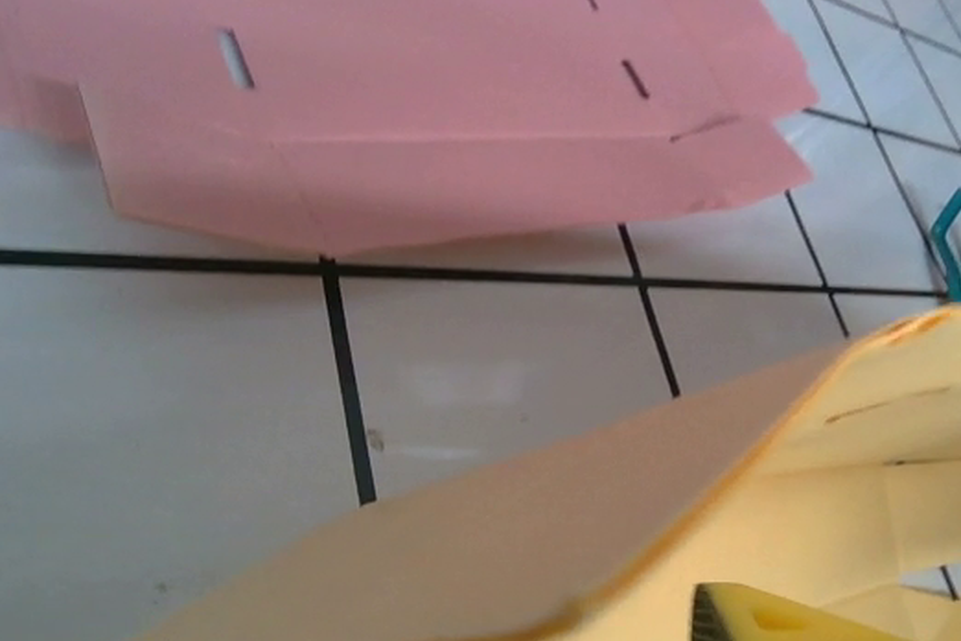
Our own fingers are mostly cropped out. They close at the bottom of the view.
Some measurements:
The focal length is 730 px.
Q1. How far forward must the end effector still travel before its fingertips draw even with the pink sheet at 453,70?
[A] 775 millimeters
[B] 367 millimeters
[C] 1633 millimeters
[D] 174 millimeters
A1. D

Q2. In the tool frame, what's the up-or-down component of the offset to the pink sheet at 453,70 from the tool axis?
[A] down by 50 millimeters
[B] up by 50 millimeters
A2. B

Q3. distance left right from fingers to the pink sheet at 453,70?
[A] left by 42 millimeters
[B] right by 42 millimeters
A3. A

